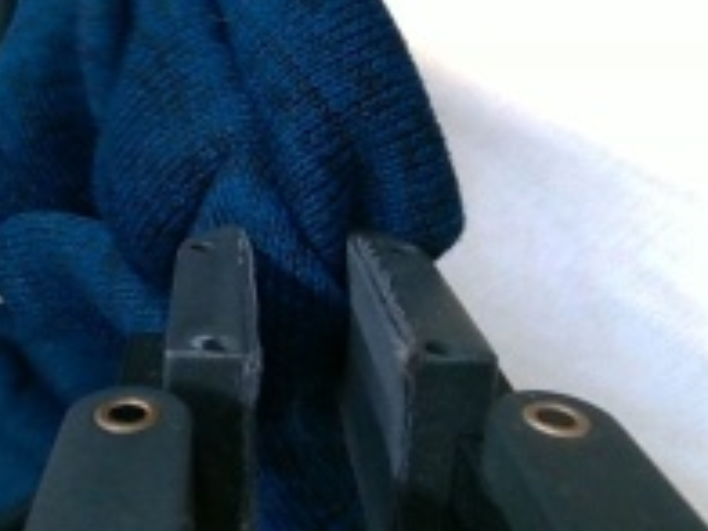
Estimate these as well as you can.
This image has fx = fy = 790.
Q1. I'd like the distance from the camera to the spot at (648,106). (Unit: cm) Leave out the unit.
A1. 23.8

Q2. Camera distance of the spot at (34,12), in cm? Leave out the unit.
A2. 14.1

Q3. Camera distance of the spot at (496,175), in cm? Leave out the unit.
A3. 24.3

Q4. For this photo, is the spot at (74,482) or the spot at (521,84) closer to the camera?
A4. spot at (74,482)

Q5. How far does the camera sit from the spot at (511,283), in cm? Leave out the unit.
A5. 22.4

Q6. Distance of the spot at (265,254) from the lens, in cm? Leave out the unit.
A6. 10.2

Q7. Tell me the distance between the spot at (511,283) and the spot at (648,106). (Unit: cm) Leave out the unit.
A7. 6.6

